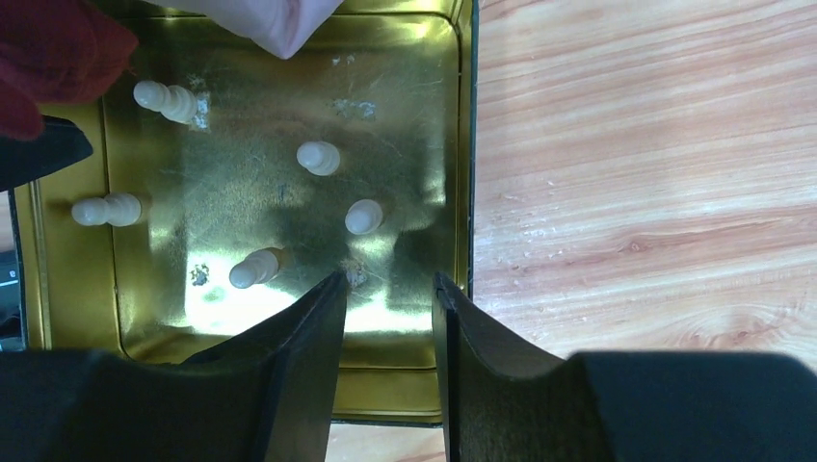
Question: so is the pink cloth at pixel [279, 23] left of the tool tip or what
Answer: yes

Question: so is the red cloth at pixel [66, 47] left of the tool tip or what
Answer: yes

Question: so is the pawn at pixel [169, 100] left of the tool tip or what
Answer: yes

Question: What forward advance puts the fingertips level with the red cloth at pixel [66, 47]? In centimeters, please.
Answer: 4.0 centimeters

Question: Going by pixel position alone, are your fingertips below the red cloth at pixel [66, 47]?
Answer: yes

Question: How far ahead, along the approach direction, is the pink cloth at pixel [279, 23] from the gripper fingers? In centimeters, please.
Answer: 3.7 centimeters

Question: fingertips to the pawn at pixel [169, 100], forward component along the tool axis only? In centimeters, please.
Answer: 7.6 centimeters

